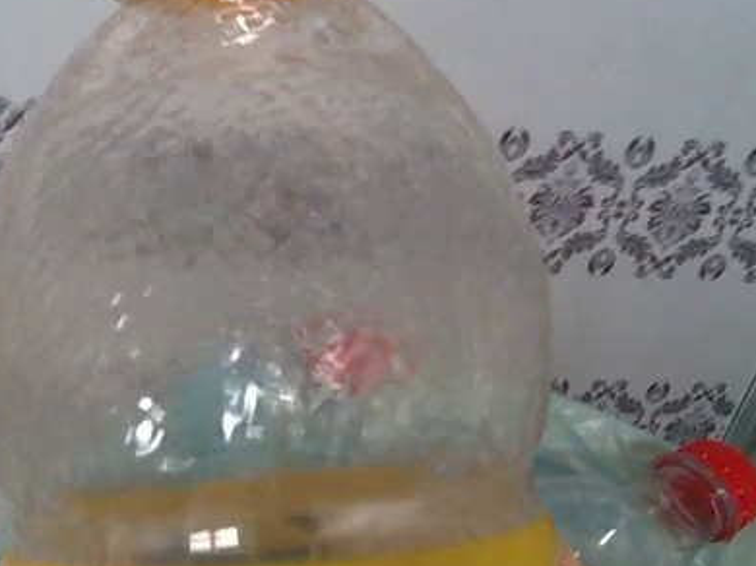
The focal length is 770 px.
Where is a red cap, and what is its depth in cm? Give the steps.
Location: (731, 473)
Endpoints: (690, 503), (747, 456)
Span in pixels = sqrt((747 - 690)**2 + (503 - 456)**2) = 74 px
Actual span ~ 2.3 cm
Distance = focal length * actual span / span in pixels = 770 * 2.3 / 74 = 23.9 cm
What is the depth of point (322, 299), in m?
0.069
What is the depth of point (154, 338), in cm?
6.8
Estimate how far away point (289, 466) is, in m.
0.062
